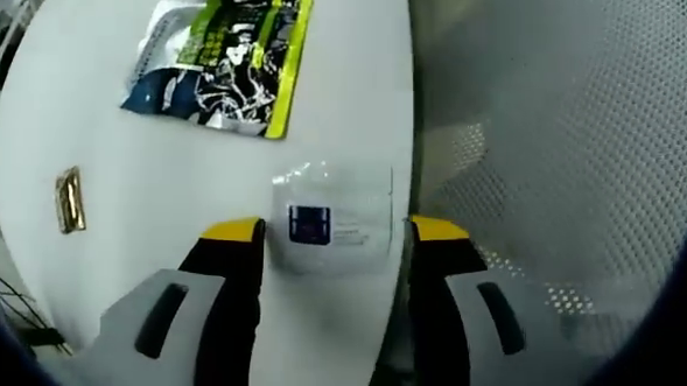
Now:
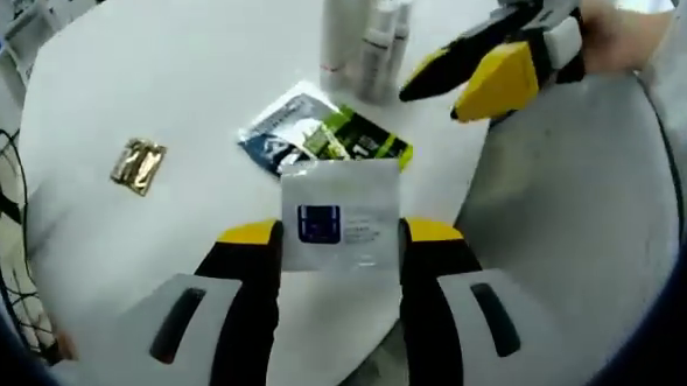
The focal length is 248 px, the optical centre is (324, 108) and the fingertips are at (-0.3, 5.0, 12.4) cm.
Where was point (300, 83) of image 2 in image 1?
[158, 5]
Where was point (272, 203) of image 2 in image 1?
[179, 153]
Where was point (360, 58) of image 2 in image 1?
out of view
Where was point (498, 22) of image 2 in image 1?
out of view
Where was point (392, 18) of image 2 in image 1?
out of view
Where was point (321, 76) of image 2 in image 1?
out of view
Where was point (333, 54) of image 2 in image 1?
out of view
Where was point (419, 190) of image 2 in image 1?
[347, 46]
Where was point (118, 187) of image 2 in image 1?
[69, 236]
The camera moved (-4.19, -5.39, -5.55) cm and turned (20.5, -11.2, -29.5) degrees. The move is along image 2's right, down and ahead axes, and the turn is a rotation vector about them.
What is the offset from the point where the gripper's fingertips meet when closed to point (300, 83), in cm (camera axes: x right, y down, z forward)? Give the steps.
Same point in image 1: (158, 5)
Lens distortion: too large to triangulate
Estimated depth ≈ 31.8 cm
Right of the camera = (x - centre x) × depth / focal length = (300 - 324) × 31.8 / 248 = -3.1 cm
Down from the camera = (y - centre y) × depth / focal length = (83 - 108) × 31.8 / 248 = -3.2 cm
Offset = (right, down, depth) - fingertips = (-3.1, -3.2, 31.8) - (-0.3, 5.0, 12.4) = (-2.8, -8.2, 19.4) cm
Between the fingers? no
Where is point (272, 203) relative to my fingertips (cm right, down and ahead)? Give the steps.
Same point in image 1: (179, 153)
Lens distortion: too large to triangulate
Estimated depth ≈ 21.0 cm
Right of the camera ≈ -4.8 cm
Down from the camera ≈ 8.7 cm
Offset = (right, down, depth) - fingertips = (-4.8, 8.7, 21.0) - (-0.3, 5.0, 12.4) = (-4.5, 3.7, 8.6) cm
Between the fingers? no
